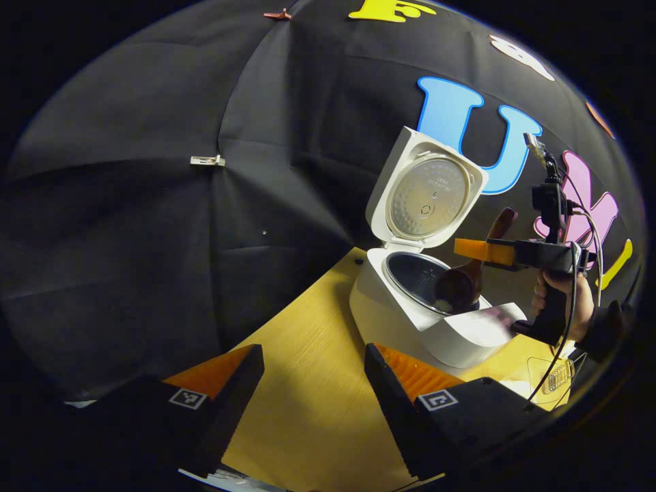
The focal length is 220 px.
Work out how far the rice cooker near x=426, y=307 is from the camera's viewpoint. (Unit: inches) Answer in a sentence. The rice cooker near x=426, y=307 lies at roughly 11.1 inches from the camera.
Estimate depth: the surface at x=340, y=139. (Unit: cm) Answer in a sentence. The surface at x=340, y=139 appears at a camera distance of 51.7 centimetres.
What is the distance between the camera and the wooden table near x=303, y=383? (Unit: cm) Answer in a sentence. In this image, the depth of the wooden table near x=303, y=383 is roughly 25.7 centimetres.
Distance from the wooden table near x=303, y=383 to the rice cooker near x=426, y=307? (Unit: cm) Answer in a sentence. Taking depth into account, the rice cooker near x=426, y=307 and the wooden table near x=303, y=383 are 21.6 centimetres apart.
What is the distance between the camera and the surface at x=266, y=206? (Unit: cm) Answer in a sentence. The camera sees the surface at x=266, y=206 at a depth of 62.4 centimetres.
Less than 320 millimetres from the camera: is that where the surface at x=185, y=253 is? No.
